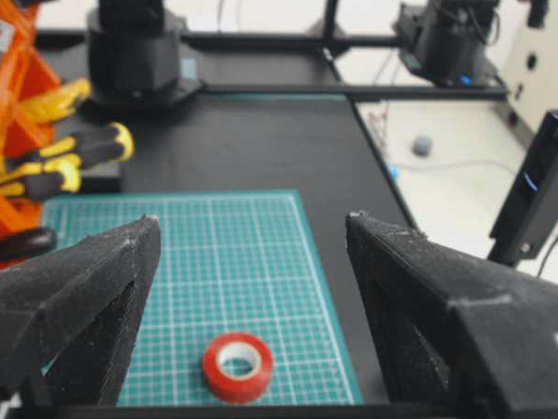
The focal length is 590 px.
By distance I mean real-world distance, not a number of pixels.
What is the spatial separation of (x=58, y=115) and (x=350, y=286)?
327 mm

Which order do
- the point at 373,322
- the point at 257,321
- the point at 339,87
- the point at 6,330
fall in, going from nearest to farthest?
the point at 6,330, the point at 373,322, the point at 257,321, the point at 339,87

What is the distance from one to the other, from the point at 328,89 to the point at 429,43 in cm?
18.2

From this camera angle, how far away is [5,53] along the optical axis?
0.388 m

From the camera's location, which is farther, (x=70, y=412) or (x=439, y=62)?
(x=439, y=62)

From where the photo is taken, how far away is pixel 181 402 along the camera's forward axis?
0.493 metres

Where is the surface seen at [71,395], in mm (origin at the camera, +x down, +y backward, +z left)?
(39, -122, 43)

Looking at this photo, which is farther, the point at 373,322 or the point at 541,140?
the point at 541,140

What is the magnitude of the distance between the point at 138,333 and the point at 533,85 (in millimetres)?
2009

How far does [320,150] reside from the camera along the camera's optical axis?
30.88 inches

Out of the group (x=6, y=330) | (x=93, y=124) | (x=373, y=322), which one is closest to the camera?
(x=6, y=330)

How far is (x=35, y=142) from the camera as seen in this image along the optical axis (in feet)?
1.498

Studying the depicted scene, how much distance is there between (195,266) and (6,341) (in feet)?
1.711

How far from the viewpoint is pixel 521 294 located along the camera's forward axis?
98 millimetres

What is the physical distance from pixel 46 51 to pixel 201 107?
0.270m

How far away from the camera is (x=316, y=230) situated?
669 mm

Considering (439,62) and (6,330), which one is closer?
(6,330)

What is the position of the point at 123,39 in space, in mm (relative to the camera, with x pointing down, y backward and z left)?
(-219, -753, 199)

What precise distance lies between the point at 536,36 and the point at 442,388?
7.506 feet

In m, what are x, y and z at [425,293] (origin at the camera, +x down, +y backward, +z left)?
(0.015, -0.108, -0.027)

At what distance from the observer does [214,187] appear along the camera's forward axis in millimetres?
703

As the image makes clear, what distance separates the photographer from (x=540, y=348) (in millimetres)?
90

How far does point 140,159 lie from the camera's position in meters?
0.724
